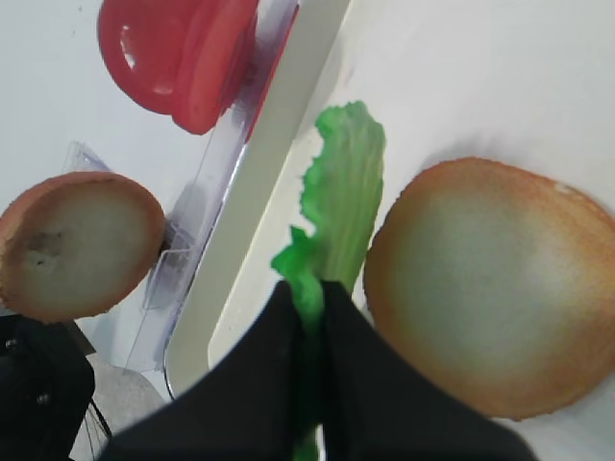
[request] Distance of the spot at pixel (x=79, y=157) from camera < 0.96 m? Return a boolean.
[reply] true
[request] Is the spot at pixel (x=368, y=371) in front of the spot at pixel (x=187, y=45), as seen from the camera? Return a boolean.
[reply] true
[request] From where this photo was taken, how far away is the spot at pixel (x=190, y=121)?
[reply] 0.218 m
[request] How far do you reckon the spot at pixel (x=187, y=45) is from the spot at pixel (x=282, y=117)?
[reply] 0.064 m
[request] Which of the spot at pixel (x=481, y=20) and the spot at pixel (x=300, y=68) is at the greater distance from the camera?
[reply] the spot at pixel (x=300, y=68)
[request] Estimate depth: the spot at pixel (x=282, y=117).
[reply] 0.245 m
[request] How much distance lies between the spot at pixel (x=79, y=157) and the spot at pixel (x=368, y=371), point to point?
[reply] 0.377 m
